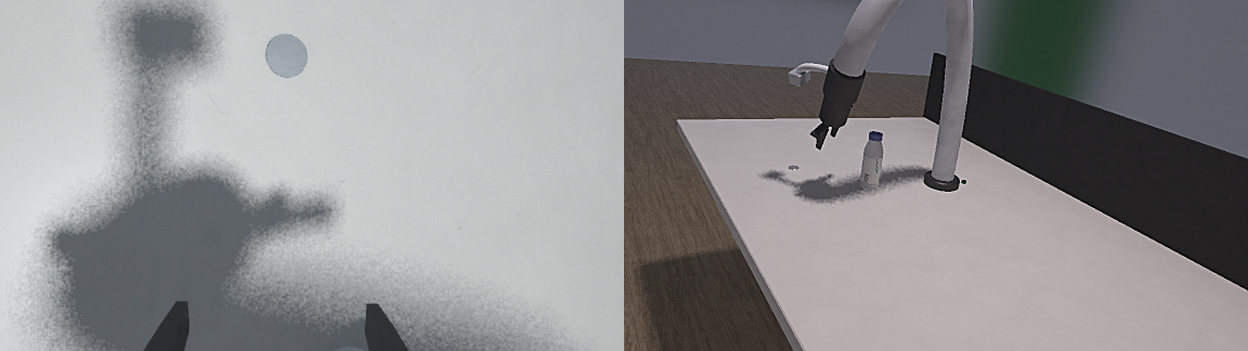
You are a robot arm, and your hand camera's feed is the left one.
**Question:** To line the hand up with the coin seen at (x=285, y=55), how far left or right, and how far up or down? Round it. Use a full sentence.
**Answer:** Lining the jaws up with the coin seen at (x=285, y=55) requires a translation of 0 in to the right and 2 in up.

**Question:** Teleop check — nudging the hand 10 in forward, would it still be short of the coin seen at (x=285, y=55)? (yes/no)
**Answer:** No.

